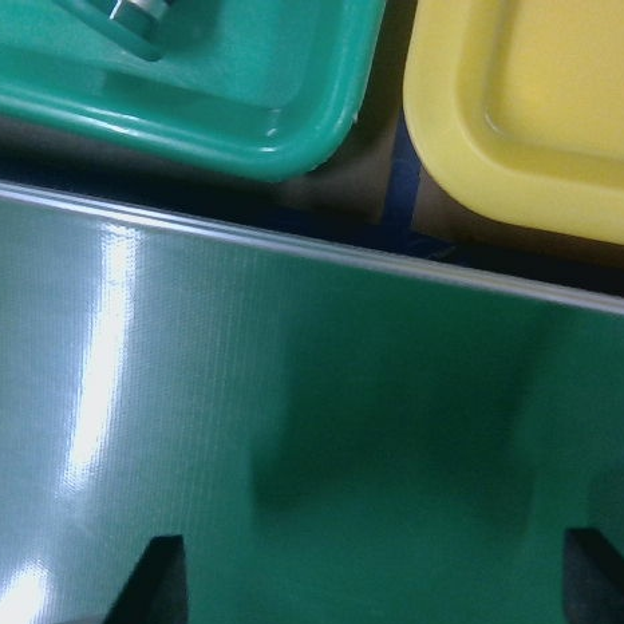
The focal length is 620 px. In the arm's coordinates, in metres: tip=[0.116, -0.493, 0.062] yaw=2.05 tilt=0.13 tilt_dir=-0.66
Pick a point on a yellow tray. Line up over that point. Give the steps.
Yellow tray: pixel (587, 119)
Where the gripper would land: (369, 545)
Gap right in the image ≈ 0.065 m
Gap up in the image ≈ 0.112 m
Image right, in the arm's axes = (cos(yaw), sin(yaw)) = (cos(2.05), sin(2.05)) = (-0.461, 0.887)
Image up, in the arm's axes = (-sin(yaw), cos(yaw)) = (-0.887, -0.461)
Move = gap right × image right + gap up × image up = 0.065 × (-0.461, 0.887) + 0.112 × (-0.887, -0.461) = (-0.129, 0.006) m
Goal = tip + move = (0.116, -0.493) + (-0.129, 0.006) = (-0.013, -0.487) m
Distance to move = √((-0.129)² + 0.006²) = 0.129 m
Lined up before the move (within 0.02 m)? 0.129 ≥ 0.02, so no
